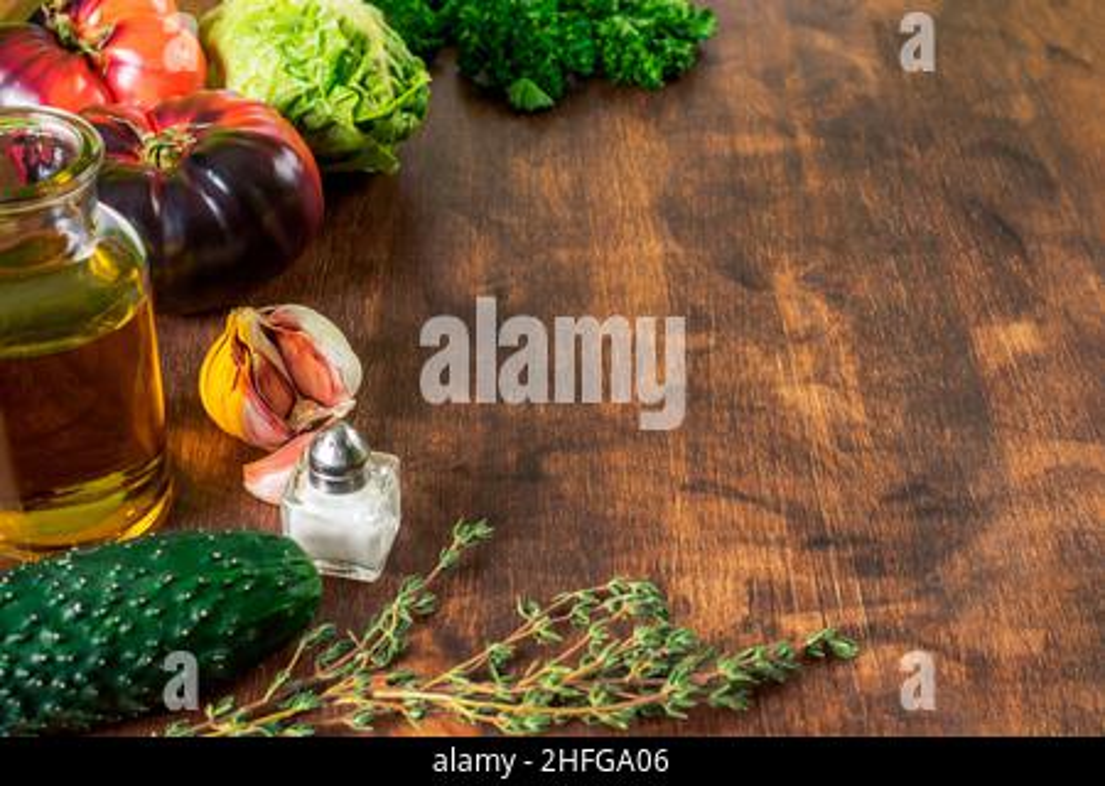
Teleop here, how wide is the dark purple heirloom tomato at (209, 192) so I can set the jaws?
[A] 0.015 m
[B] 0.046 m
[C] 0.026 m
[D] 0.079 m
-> [D]
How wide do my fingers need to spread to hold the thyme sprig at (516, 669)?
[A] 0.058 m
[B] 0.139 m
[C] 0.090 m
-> [A]
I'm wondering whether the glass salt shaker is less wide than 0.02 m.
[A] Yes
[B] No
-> [B]
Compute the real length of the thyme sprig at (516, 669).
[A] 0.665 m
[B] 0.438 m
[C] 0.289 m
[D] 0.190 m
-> [D]
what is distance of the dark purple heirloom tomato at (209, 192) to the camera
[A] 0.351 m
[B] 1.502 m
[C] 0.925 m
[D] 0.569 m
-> [C]
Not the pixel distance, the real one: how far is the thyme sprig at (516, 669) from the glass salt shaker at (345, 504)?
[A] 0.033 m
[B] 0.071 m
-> [B]
